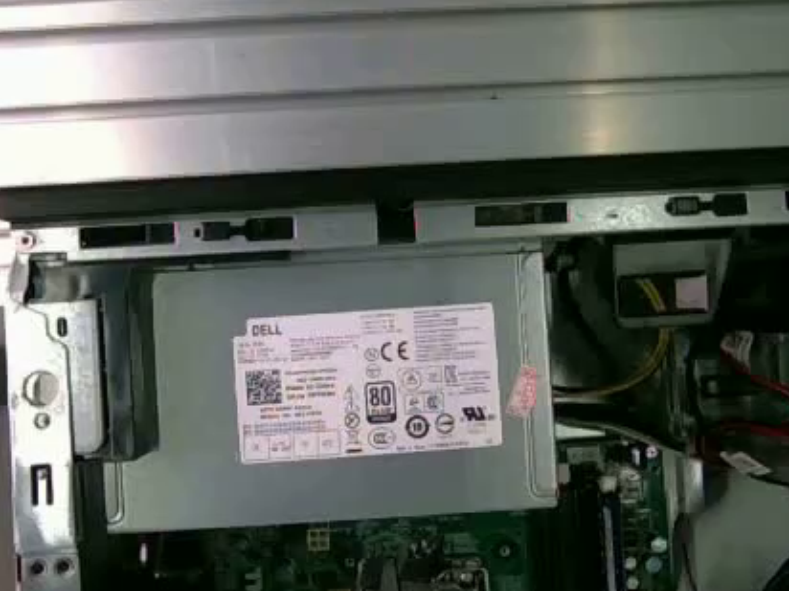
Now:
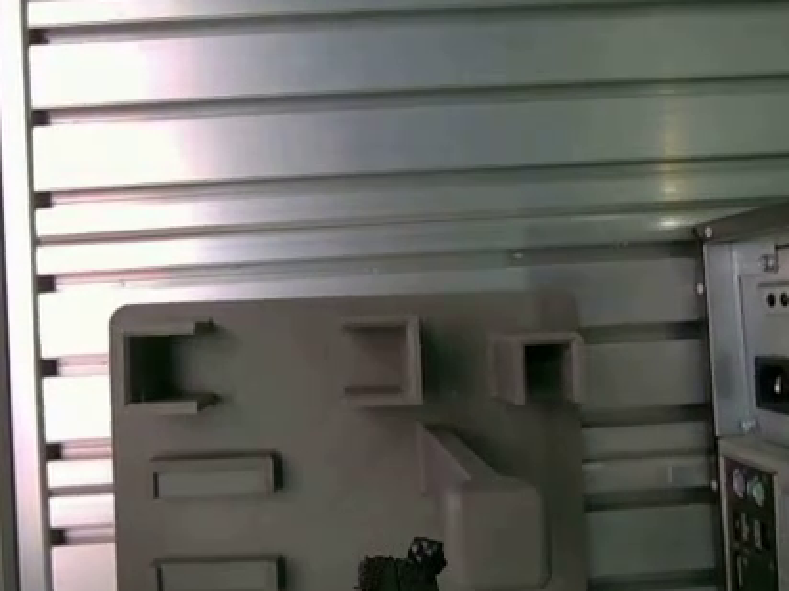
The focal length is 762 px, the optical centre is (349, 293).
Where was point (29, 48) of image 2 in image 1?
out of view
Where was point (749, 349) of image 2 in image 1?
hidden
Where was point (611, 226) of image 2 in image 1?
hidden
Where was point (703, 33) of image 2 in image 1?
[162, 60]
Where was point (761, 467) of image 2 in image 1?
hidden
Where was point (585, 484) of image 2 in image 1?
hidden
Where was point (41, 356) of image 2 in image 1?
out of view
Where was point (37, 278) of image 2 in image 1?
out of view
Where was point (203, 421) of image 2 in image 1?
out of view
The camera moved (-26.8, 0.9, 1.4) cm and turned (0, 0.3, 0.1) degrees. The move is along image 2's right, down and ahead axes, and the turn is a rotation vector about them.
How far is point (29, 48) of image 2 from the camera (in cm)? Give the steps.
In image 1: out of view, so can't triangulate
Estimated depth ~ 36.0 cm
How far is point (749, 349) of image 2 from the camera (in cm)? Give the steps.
In image 1: hidden, so can't triangulate
Estimated depth ~ 34.4 cm
